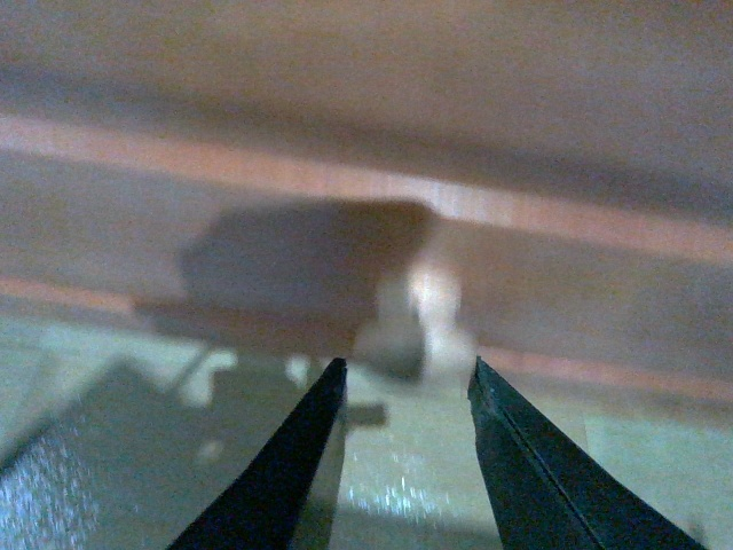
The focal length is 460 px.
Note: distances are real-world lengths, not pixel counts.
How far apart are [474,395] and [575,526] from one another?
3.9 centimetres

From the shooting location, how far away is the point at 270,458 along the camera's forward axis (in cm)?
7.1

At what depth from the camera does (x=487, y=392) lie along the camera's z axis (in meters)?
0.090

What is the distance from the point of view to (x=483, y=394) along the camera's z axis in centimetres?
9.2

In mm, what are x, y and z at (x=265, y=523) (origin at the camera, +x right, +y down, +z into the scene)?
(-13, 32, 60)

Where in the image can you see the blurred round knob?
[434,304]

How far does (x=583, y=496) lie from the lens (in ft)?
0.208

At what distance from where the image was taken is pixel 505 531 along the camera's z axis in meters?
0.083

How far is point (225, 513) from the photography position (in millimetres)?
61

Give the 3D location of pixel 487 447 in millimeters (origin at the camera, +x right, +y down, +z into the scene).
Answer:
(24, 33, 90)

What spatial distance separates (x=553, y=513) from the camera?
67mm

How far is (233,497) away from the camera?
0.064 meters
